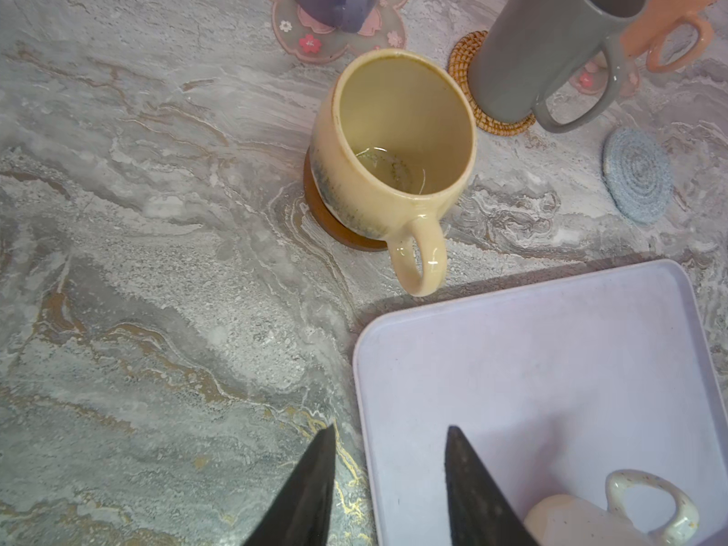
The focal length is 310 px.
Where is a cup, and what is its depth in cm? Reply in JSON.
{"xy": [392, 144], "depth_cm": 24.2}
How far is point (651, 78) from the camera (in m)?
0.396
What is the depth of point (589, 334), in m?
0.301
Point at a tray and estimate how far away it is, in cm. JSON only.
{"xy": [568, 372], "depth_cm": 28.8}
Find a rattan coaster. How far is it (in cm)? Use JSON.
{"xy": [468, 44], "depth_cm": 31.3}
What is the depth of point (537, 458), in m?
0.265
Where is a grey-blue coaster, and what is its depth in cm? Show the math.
Location: (638, 175)
Opposite edges: (616, 129), (660, 217)
Size in the image = sqrt((660 - 616)^2 + (217 - 129)^2) = 98 px
Actual size: about 10.7 cm
Depth = focal length * actual size / size in the image = 310 * 10.7 / 98 = 33.8 cm
